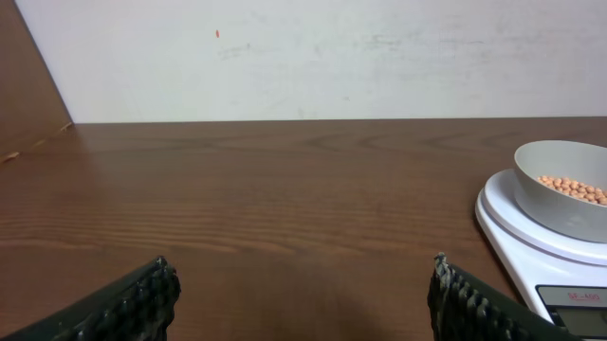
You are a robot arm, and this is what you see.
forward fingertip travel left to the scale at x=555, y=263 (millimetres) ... 131
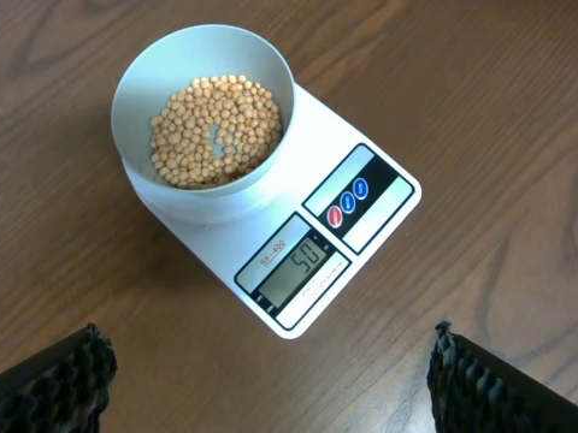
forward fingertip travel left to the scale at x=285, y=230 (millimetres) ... 181
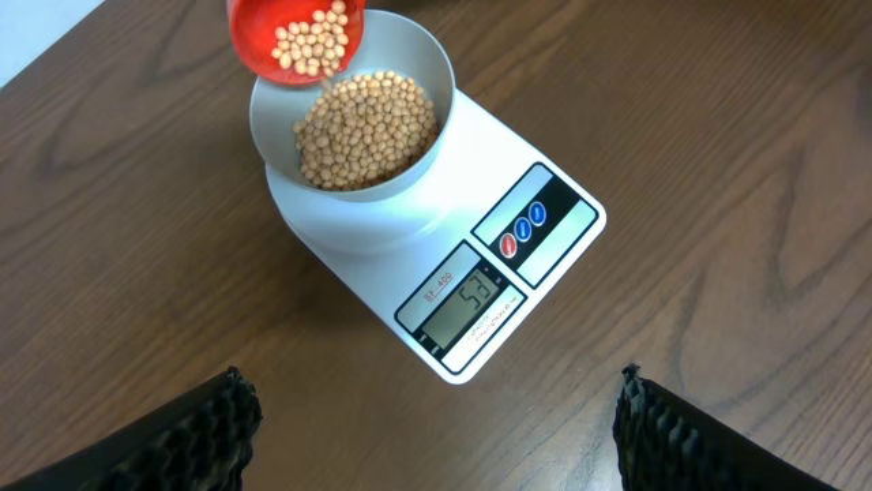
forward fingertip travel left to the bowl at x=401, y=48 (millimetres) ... 234
